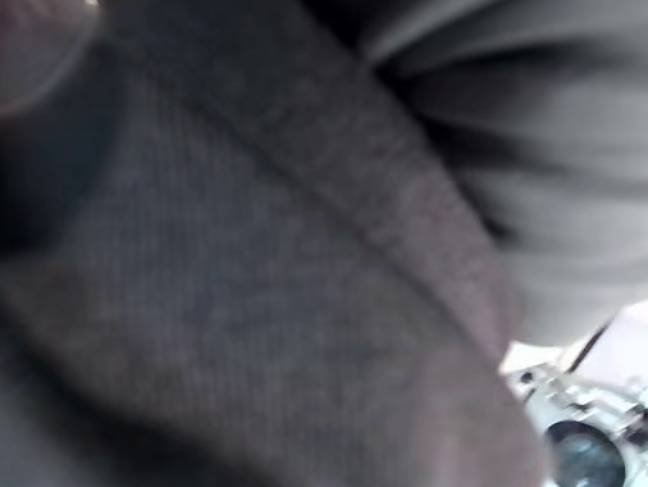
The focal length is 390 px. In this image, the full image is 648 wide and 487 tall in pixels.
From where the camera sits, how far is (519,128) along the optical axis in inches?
2.54

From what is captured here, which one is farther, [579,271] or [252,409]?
[579,271]

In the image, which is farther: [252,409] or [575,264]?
[575,264]

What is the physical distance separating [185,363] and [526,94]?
0.066m

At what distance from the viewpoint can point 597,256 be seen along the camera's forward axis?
7.7 cm

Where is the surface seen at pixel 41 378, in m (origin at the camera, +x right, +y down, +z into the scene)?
(-0.047, 0.023, 0.064)

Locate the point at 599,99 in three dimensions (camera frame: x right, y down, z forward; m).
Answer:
(0.042, -0.022, 0.060)

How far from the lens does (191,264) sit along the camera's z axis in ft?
0.180

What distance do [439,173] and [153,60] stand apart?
5.3cm

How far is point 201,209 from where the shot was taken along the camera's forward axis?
2.20 inches

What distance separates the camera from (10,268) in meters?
0.066

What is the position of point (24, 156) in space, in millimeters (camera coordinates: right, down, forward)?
(-53, -15, 69)

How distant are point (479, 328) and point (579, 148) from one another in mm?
34

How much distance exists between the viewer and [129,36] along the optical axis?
7.0 centimetres

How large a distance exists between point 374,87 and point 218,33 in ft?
0.108

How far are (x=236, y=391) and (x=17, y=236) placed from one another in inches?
1.91

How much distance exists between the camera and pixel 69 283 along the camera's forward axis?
6.5 centimetres

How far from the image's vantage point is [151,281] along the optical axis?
54mm

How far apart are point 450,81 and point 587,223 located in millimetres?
36

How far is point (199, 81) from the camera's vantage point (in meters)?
0.063
